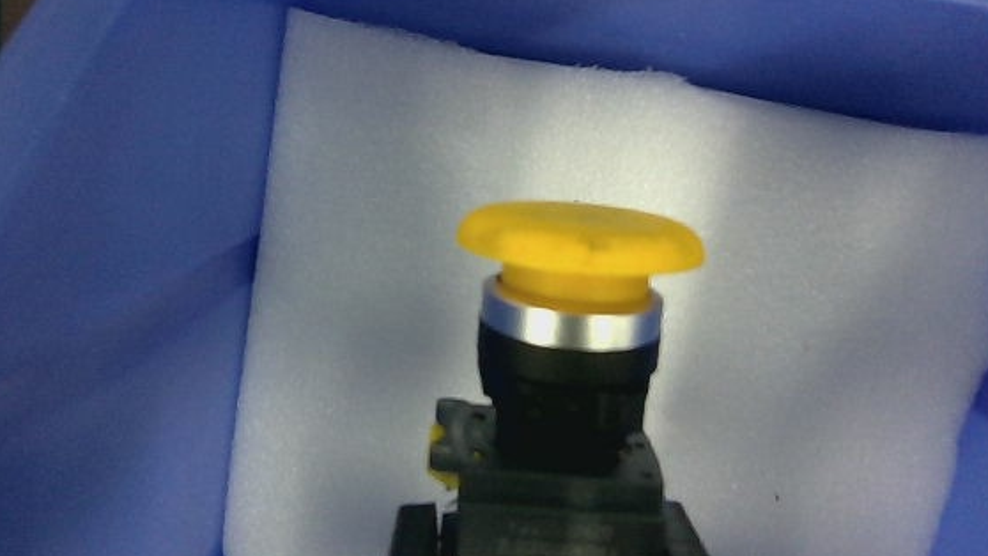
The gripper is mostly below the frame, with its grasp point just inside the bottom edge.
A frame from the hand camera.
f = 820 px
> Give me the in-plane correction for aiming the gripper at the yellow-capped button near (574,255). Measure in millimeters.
4 millimeters right, 61 millimeters up
